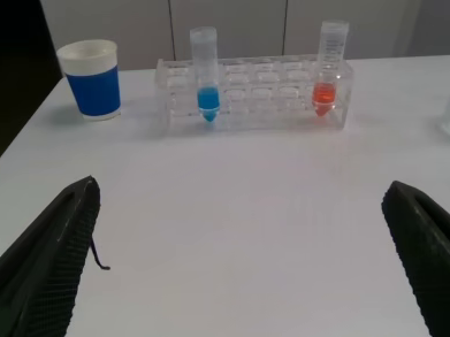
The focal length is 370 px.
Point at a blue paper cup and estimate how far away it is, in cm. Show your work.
Position in the image: (89, 61)
Edge pixels: (86, 41), (90, 119)
Span in the image = sqrt((90 - 86)**2 + (119 - 41)**2) = 78 px
Real span ~ 10.7 cm
Distance = focal length * real span / span in the image = 370 * 10.7 / 78 = 50.8 cm
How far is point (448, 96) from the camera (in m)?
0.539
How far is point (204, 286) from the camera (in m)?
0.303
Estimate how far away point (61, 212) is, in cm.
9.7
